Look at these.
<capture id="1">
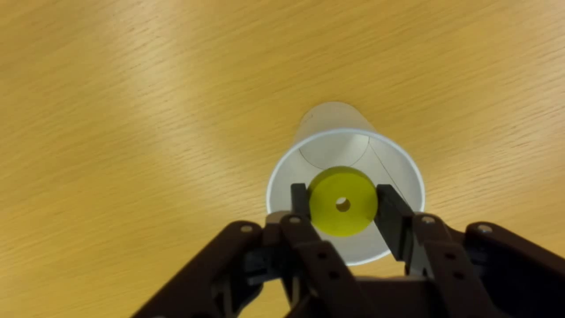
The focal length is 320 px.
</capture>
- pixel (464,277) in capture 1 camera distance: 0.088 meters
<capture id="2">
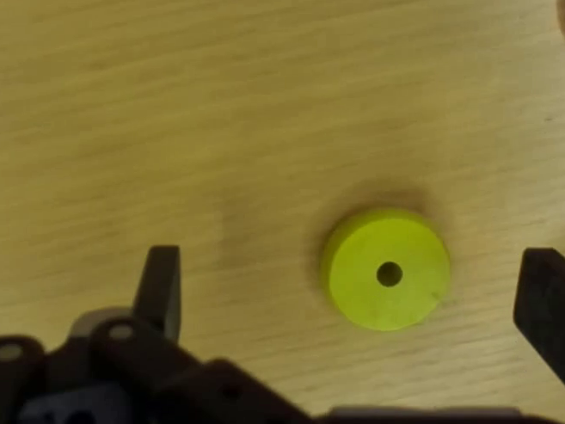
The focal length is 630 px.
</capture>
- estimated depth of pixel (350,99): 0.176 meters
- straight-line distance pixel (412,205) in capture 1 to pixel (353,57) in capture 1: 0.126 meters
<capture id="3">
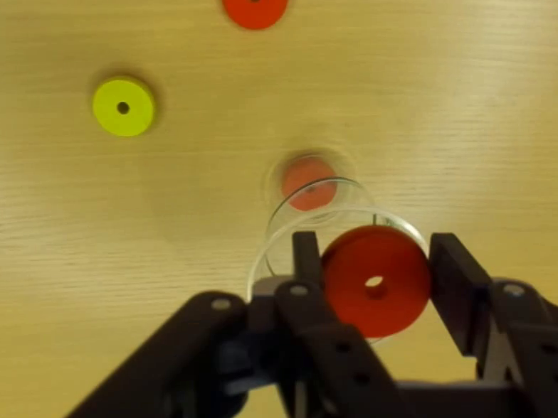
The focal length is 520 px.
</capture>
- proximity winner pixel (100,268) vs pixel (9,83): pixel (9,83)
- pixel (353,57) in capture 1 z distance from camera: 0.249 meters
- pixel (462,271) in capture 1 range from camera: 0.090 meters
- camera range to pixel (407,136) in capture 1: 0.274 meters
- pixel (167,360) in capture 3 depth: 0.100 meters
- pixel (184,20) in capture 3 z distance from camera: 0.298 meters
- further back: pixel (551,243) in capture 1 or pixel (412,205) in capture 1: pixel (551,243) in capture 1
